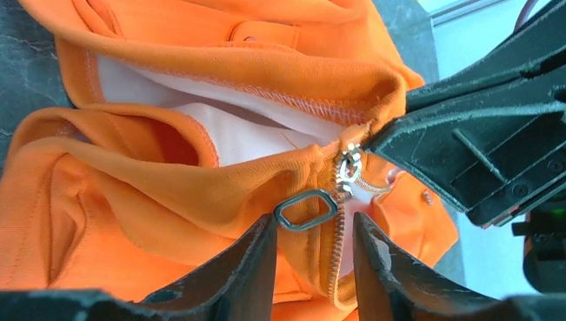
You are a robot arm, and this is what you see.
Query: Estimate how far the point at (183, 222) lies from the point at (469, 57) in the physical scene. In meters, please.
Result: 0.791 m.
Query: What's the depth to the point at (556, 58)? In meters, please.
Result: 0.150 m.
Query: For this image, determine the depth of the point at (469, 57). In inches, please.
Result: 30.7 in.
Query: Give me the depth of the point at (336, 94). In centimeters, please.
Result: 13.2 cm.
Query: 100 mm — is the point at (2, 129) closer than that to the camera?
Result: No.
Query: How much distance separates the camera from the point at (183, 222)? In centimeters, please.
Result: 17.3 cm.
